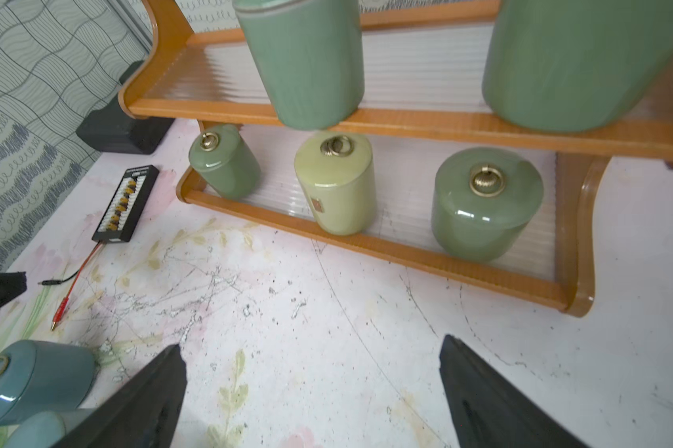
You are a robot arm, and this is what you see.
fingertip-nearest of the sage green canister located at column 296, row 11, the light blue tea canister located at column 38, row 377 ... sage green canister
